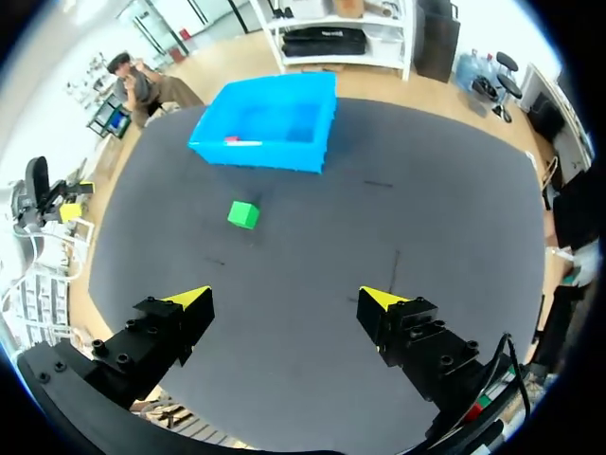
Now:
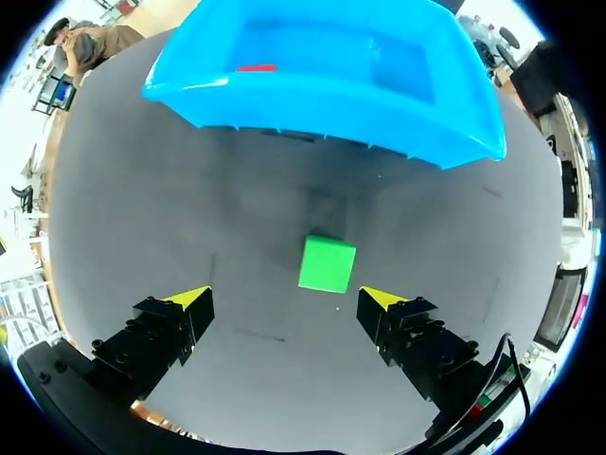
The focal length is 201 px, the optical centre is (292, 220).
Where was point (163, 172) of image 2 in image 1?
[194, 183]
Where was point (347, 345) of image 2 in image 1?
[256, 271]
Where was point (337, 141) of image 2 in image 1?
[262, 168]
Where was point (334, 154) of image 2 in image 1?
[262, 174]
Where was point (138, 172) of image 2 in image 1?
[182, 182]
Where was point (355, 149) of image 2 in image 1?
[270, 170]
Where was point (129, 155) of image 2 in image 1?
[179, 174]
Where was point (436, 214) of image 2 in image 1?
[314, 198]
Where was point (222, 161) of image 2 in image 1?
[219, 178]
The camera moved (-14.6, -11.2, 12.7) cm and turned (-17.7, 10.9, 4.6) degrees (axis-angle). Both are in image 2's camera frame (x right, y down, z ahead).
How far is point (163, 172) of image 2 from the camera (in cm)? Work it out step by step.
In image 1: (194, 183)
Lens distortion: too large to triangulate
Estimated depth ≈ 15.2 cm
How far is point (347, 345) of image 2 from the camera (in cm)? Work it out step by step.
In image 1: (256, 271)
Lens distortion: too large to triangulate
Estimated depth ≈ 14.2 cm
